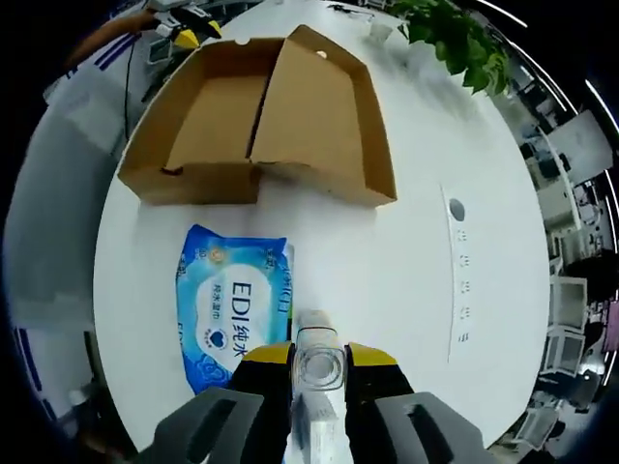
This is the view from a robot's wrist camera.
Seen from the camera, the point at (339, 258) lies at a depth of 23.6 cm.
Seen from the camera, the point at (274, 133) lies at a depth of 16.3 cm.
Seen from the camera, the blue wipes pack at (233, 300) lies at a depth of 17.4 cm.
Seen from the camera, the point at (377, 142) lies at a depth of 23.8 cm.
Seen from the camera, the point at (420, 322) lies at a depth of 24.0 cm.
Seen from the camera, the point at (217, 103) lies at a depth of 24.3 cm.
